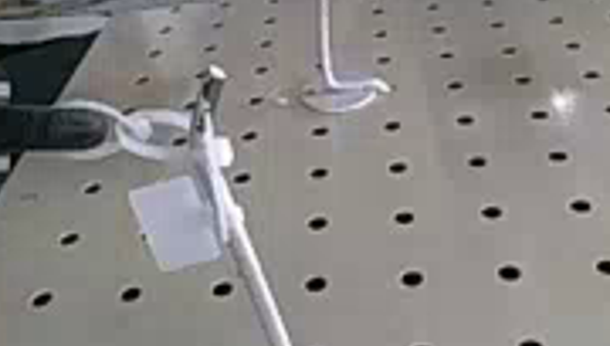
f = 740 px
Depth to the spot at (198, 320), please. (in metres) Tell me briefly. Roughly 0.221 m.
Which is further off, the white hook at (266, 303) or the spot at (69, 266)? Tell me briefly. Farther: the spot at (69, 266)
Depth reading at the spot at (482, 137), in metres? Tell me briefly. Approximately 0.282 m.
Give an estimate of the distance between the white hook at (266, 303) and the spot at (69, 266). (in metres) Tell me briefly. Approximately 0.118 m.
0.3 m: is the spot at (293, 1) farther than that from the camera? Reply YES or NO. YES
